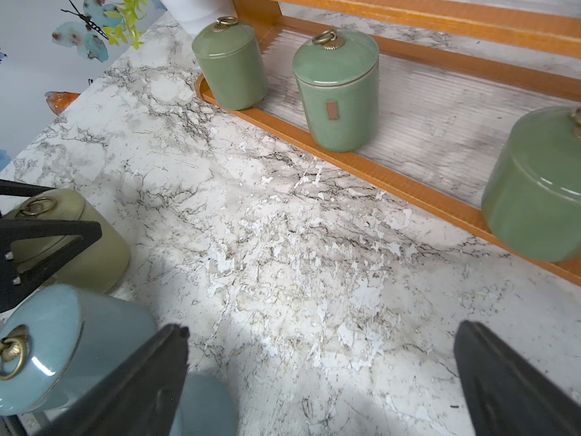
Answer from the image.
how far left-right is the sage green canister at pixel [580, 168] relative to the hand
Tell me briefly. About 14.5 centimetres right, I think.
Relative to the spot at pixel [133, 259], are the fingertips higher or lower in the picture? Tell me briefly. In the picture, the fingertips appear lower than the spot at pixel [133, 259].
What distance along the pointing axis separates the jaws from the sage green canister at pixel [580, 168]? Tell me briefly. Around 8.6 centimetres to go.
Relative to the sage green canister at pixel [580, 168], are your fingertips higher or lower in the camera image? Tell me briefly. The fingertips are lower in the camera image.
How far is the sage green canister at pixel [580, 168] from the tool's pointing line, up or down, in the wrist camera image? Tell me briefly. Roughly 2.0 centimetres up.
